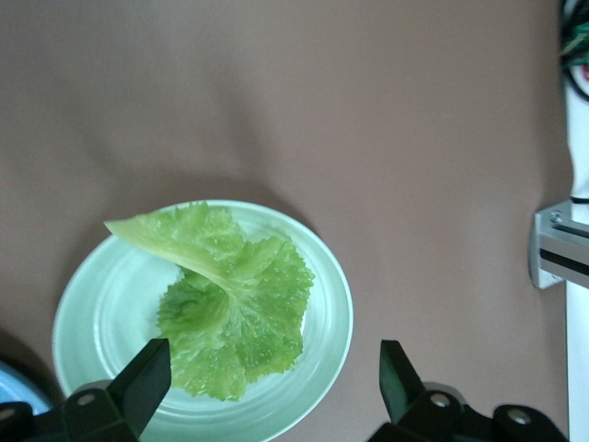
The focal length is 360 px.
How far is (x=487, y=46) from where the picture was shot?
10.64 inches

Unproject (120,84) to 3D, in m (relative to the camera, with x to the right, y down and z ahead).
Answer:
(-0.107, -0.085, 0.213)

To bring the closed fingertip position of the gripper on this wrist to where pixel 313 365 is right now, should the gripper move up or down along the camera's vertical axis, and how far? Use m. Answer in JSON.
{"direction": "down", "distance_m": 0.050}

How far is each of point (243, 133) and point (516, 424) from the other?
0.208 meters

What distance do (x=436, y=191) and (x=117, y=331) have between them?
0.261 metres

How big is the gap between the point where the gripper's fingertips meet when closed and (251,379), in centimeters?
11.8

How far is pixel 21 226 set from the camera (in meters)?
0.218

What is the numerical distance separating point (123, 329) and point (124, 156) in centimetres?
11.6

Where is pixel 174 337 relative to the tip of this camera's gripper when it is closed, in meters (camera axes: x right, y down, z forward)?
(-0.070, 0.011, 0.068)

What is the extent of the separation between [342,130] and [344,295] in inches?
4.68

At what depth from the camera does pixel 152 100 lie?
22.0 centimetres

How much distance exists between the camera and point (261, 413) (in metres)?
0.286

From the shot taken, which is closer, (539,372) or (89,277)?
(89,277)

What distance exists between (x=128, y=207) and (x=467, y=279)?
288 millimetres

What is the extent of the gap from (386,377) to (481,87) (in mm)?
245

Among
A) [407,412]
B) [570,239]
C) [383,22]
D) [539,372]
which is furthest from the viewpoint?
[539,372]

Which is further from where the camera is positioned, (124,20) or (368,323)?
(368,323)

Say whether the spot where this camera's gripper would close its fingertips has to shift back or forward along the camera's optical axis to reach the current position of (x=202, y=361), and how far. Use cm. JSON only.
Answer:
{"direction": "forward", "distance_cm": 7.7}

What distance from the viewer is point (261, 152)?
0.807ft

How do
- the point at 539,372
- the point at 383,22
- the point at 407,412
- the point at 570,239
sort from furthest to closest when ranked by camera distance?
the point at 539,372 → the point at 570,239 → the point at 383,22 → the point at 407,412

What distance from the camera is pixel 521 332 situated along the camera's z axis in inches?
14.20

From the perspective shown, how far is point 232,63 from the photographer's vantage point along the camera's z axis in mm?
227

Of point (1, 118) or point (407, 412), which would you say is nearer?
point (407, 412)

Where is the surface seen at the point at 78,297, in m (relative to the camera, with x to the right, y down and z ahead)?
(-0.132, 0.044, 0.214)

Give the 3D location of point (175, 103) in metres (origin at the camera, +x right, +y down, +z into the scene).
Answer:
(-0.077, -0.077, 0.224)

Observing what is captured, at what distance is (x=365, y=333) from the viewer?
0.308m

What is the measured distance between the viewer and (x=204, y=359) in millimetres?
242
